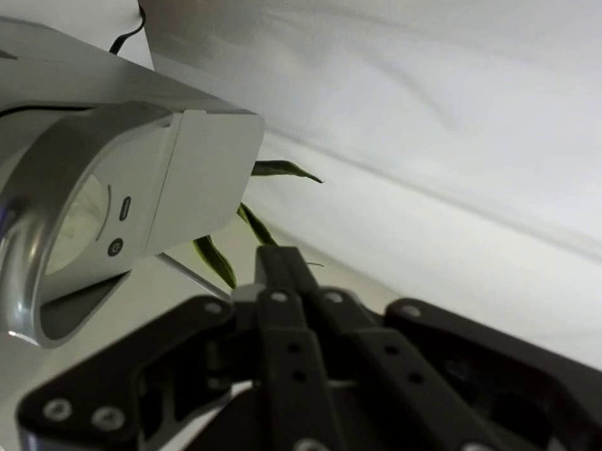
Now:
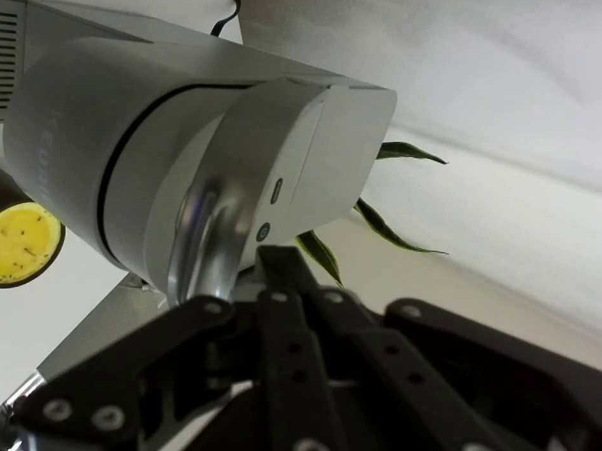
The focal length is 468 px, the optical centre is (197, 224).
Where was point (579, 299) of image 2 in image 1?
[462, 306]
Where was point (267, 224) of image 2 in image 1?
[119, 239]
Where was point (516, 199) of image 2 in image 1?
[406, 214]
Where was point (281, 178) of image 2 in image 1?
[128, 196]
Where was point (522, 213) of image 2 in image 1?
[412, 227]
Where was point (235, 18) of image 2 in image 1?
[140, 33]
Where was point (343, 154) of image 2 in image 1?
[208, 172]
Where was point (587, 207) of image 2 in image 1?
[462, 223]
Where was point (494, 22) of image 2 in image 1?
[379, 53]
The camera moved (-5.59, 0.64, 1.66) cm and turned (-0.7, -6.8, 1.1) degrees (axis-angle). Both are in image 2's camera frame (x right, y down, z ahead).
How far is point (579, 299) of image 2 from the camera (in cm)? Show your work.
In image 1: (462, 306)
Lens distortion: small
Without the rotation = (462, 306) rotated by (0.7, 6.8, -1.1) degrees = (542, 300)
Parallax in x = 542 - 579 = -37 px
Pixels from centre = 542 - 197 = 345 px
Depth = (focal length * move right - pixels from centre * move ahead) / parallax = (468 * (-5.59) - 345 * 1.66) / (-37) = (-2616.12 - 572.7) / (-37) = -3188.82 / (-37) = 86.2 cm
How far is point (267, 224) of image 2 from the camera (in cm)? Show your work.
In image 1: (119, 239)
Lens distortion: small
Without the rotation = (119, 239) rotated by (0.7, 6.8, -1.1) degrees = (175, 234)
Parallax in x = 175 - 267 = -92 px
Pixels from centre = 175 - 197 = -22 px
Depth = (focal length * move right - pixels from centre * move ahead) / parallax = (468 * (-5.59) - (-22) * 1.66) / (-92) = (-2616.12 - (-36.52)) / (-92) = -2579.6 / (-92) = 28.0 cm
